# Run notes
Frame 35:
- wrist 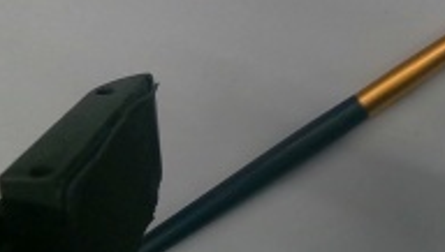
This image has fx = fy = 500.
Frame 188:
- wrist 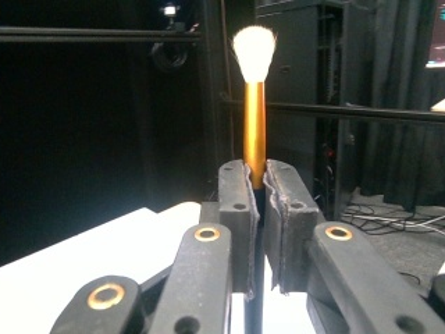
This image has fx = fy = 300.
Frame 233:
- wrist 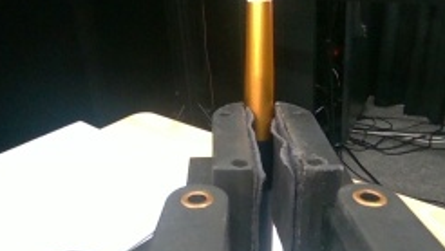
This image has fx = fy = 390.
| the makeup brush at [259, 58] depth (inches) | 3.8 |
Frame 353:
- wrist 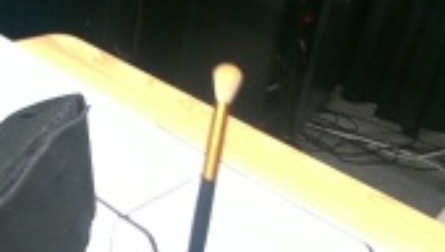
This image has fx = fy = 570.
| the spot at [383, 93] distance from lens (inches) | 85.8 |
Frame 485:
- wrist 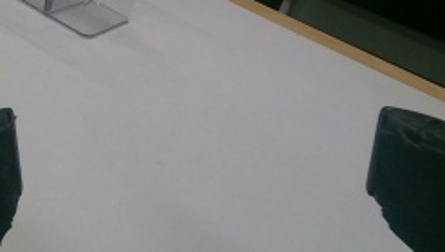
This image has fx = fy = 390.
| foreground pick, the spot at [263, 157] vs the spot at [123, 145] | spot at [123, 145] |
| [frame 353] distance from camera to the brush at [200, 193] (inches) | 9.9 |
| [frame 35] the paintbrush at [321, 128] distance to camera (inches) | 5.4 |
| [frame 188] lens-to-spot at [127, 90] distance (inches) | 49.4 |
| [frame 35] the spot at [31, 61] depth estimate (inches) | 6.5 |
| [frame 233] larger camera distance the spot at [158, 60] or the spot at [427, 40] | spot at [427, 40] |
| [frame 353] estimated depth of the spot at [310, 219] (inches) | 9.4 |
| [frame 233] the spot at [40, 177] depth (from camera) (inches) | 15.9 |
